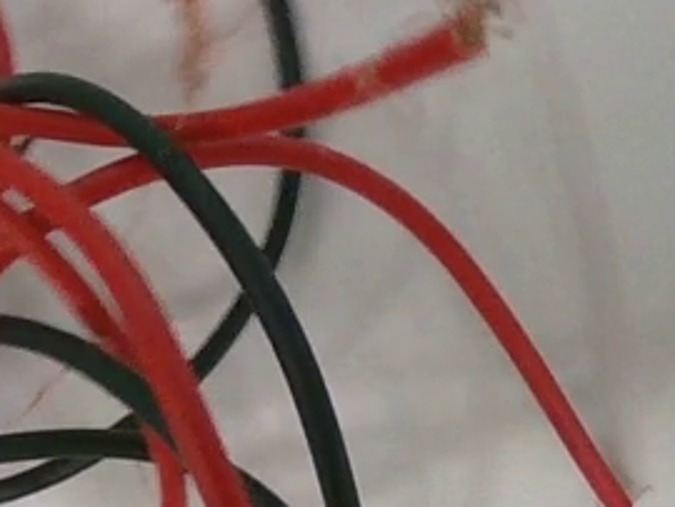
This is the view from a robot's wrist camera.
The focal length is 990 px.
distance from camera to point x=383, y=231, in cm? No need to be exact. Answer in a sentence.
The range from the camera to point x=383, y=231 is 13 centimetres.
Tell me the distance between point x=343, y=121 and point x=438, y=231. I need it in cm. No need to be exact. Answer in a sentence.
The distance separating point x=343, y=121 and point x=438, y=231 is roughly 2 centimetres.
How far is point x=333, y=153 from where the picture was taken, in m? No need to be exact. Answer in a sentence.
Measured from the camera, point x=333, y=153 is 0.12 metres away.
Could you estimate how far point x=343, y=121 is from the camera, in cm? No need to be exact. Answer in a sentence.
Point x=343, y=121 is at a depth of 13 centimetres.
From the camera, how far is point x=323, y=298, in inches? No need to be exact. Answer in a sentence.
Looking through the camera, point x=323, y=298 is about 5 inches away.
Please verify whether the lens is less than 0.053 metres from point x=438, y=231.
No
